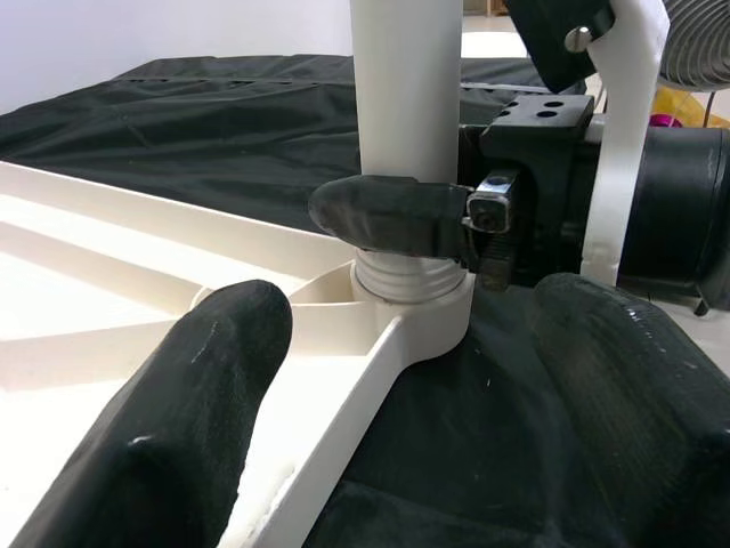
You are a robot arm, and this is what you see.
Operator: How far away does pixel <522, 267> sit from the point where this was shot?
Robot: 148 mm
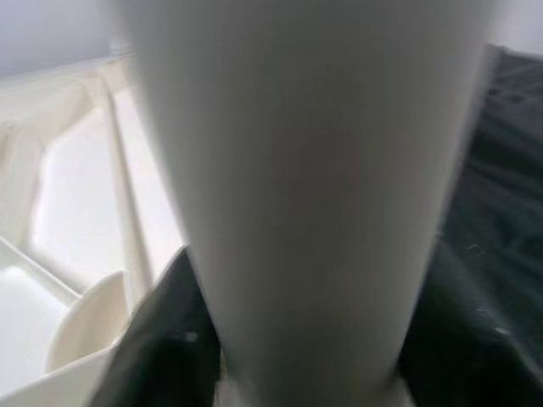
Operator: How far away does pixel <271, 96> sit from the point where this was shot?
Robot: 45 mm
